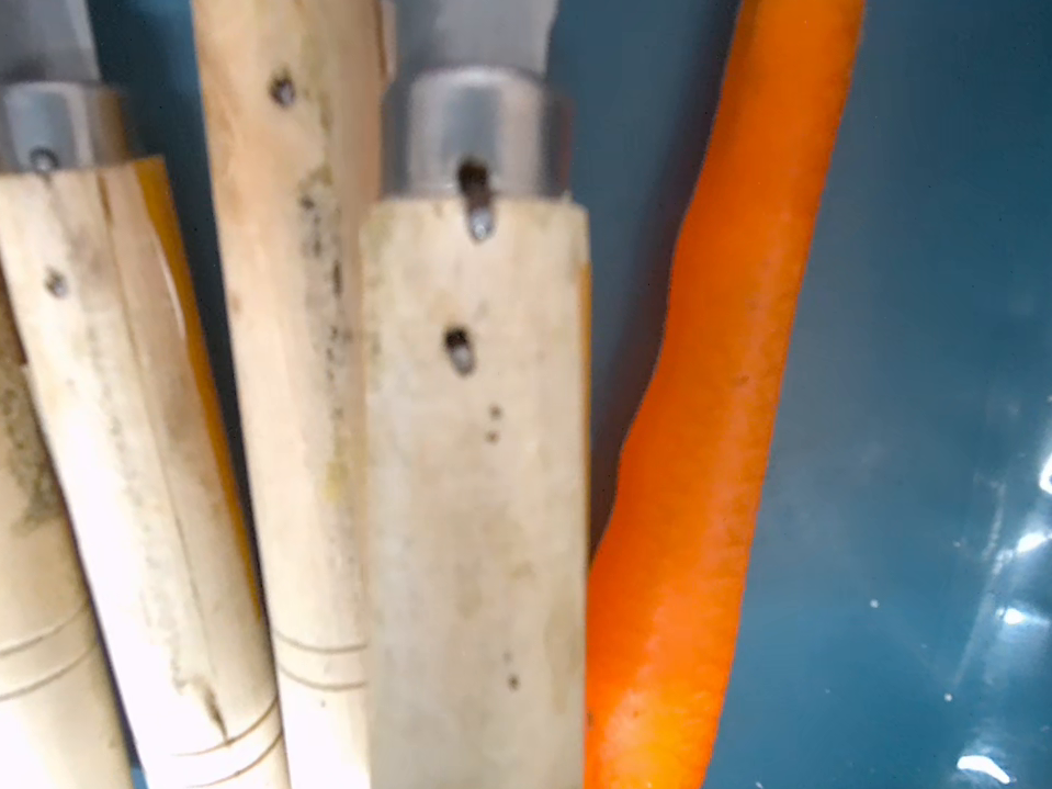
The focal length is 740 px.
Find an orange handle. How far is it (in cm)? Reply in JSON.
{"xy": [675, 551], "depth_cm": 11.0}
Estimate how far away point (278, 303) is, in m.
0.09
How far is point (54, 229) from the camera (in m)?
0.09
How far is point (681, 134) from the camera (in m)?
0.10
